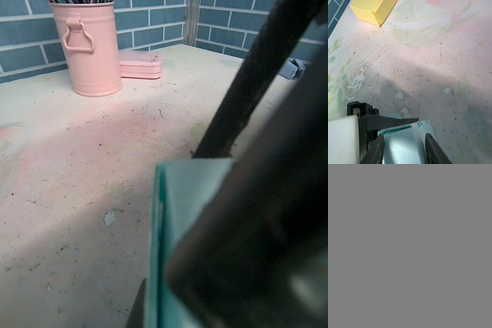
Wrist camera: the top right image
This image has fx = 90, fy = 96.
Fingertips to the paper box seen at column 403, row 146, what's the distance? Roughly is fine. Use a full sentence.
The gap from the gripper tips to the paper box seen at column 403, row 146 is around 1 centimetre.

